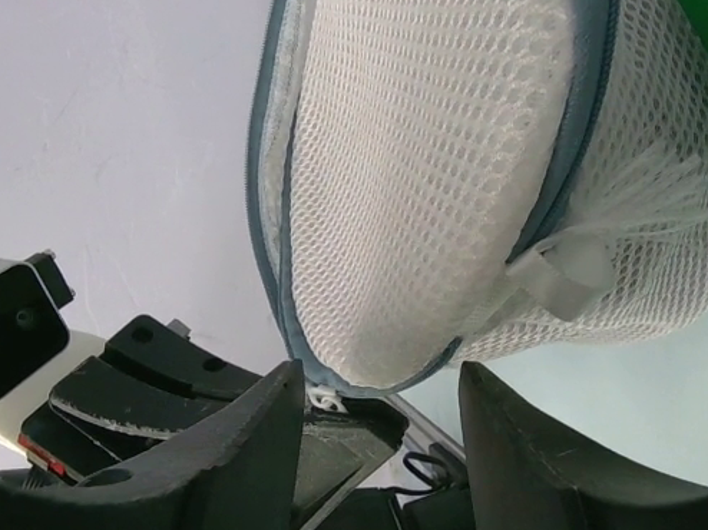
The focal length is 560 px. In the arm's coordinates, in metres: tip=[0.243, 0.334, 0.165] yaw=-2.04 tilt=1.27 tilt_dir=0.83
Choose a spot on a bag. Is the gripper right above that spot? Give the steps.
Bag: at (505, 158)
Spot straight below the gripper: (409, 361)
Error right in the picture ≈ 0.005 m
Error up in the picture ≈ 0.056 m
Picture right, in the arm's axes = (cos(yaw), sin(yaw)) = (cos(-2.04), sin(-2.04)) = (-0.452, -0.892)
Picture up, in the arm's axes = (-sin(yaw), cos(yaw)) = (0.892, -0.452)
Move = error right × picture right + error up × picture up = 0.005 × (-0.452, -0.892) + 0.056 × (0.892, -0.452) = (0.048, -0.030) m
Target = tip + move = (0.243, 0.334) + (0.048, -0.030) = (0.291, 0.304) m
Distance to move = √(0.048² + (-0.030)²) = 0.057 m
Lined up (within 0.02 m)? 0.057 ≥ 0.02, so no
